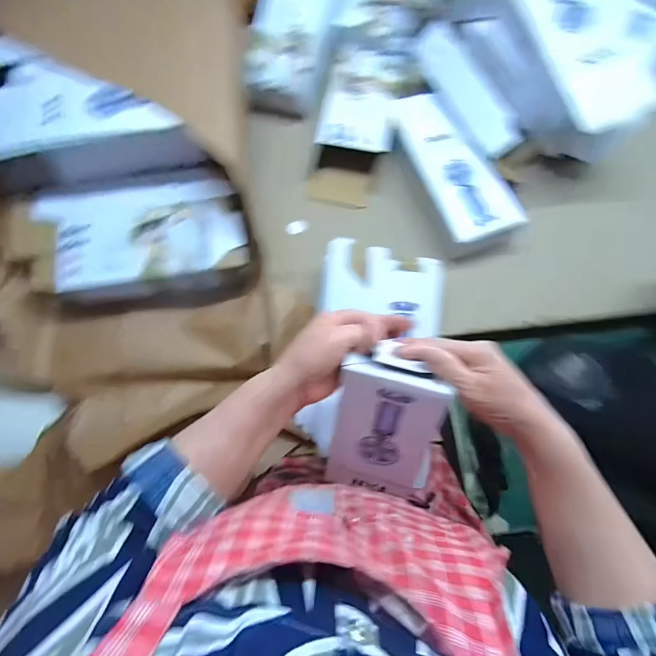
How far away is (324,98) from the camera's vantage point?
0.614 meters

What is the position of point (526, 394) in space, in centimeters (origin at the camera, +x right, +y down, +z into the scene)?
(17.0, 5.7, 34.5)

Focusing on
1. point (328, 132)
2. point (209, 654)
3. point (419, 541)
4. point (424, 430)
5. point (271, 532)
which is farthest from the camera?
point (328, 132)

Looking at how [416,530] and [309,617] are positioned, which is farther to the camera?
[416,530]

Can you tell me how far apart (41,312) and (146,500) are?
1.217 feet

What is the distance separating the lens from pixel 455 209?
0.565 m

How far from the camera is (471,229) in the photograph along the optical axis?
553 millimetres

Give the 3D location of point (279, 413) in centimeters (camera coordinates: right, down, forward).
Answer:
(-4.3, 7.6, 35.9)

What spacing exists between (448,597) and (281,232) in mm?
513

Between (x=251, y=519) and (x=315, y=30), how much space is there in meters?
0.687

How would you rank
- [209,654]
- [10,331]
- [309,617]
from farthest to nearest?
[10,331], [309,617], [209,654]

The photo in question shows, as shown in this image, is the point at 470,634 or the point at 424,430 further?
the point at 424,430

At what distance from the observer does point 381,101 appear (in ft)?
2.018

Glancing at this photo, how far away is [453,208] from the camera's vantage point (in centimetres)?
56.5

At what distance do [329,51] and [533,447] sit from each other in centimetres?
63.5

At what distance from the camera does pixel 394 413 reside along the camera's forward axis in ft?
1.239

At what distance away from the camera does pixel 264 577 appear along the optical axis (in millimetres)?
233

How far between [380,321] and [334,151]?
341mm

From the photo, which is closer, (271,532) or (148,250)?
(271,532)

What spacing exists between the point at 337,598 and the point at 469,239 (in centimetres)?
46.6

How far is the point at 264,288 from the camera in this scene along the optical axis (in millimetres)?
533

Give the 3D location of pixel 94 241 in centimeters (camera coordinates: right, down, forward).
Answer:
(-30.1, -11.3, 51.6)

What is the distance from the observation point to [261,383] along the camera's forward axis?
0.359 metres
